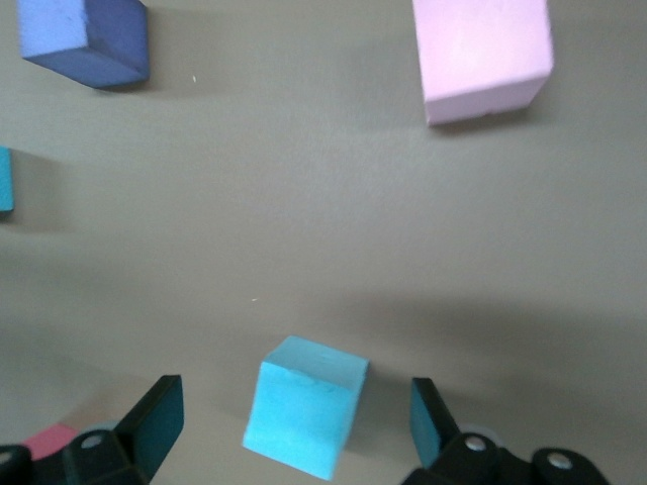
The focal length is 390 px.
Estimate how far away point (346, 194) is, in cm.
28.6
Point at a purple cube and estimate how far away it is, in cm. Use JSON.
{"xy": [86, 38], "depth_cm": 26.5}
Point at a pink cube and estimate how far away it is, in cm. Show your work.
Position in the image: (485, 56)
Endpoints: (420, 63), (552, 48)
Apparent size = √((552 − 420)² + (63 − 48)²) = 133 px
Physical size ≈ 6.5 cm
Depth = focal length × physical size / apparent size = 390 × 6.5 / 133 = 19.1 cm
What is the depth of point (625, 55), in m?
0.237
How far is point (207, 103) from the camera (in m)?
0.312
